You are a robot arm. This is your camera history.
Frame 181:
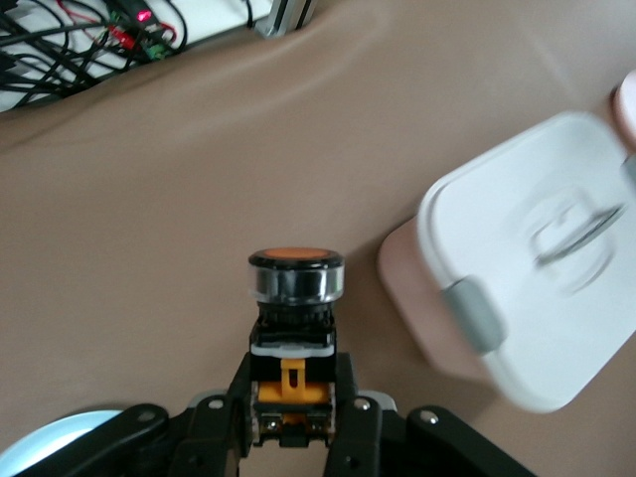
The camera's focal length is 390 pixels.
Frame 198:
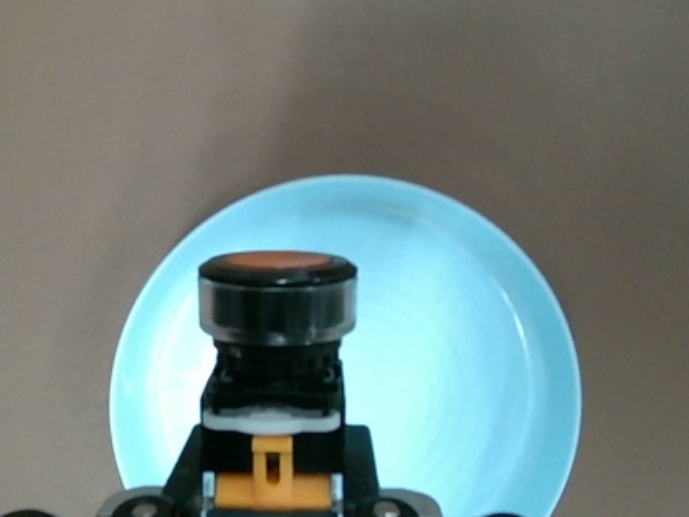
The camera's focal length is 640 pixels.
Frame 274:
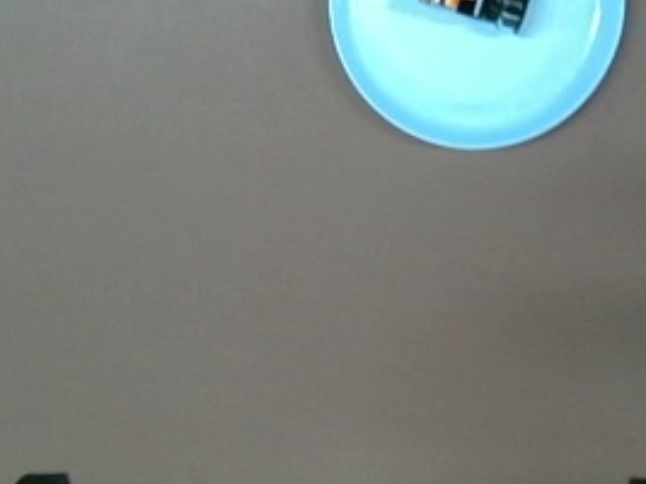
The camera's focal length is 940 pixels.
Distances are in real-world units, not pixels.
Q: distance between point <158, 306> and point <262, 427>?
Around 111 millimeters.
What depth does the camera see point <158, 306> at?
Around 665 millimeters.
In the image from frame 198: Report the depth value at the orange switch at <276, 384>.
Around 132 millimeters.
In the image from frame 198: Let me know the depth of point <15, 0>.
Around 244 millimeters.
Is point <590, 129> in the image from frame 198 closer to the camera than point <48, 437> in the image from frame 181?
Yes.
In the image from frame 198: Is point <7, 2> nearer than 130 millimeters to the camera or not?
No.
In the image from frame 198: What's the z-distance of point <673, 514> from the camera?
Around 287 millimeters.
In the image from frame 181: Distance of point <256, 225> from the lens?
Around 448 millimeters.
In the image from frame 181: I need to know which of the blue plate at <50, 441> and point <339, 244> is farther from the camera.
Point <339, 244>.
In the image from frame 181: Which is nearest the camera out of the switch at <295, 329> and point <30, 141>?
The switch at <295, 329>.
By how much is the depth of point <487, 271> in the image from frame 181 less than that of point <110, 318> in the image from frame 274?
323 millimeters.
